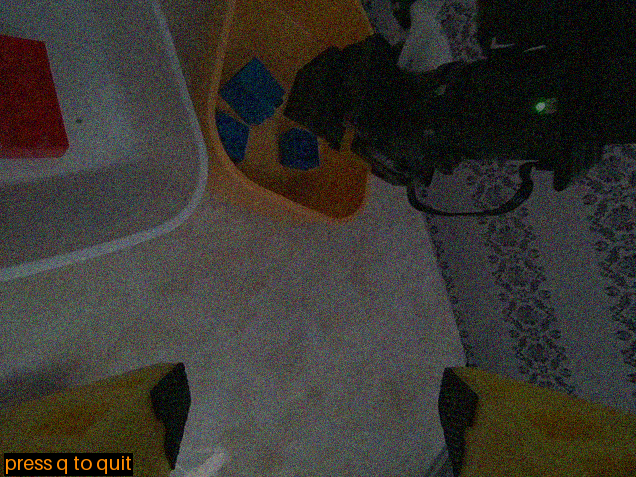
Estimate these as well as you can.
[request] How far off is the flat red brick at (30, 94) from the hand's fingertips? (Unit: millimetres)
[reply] About 233 mm.
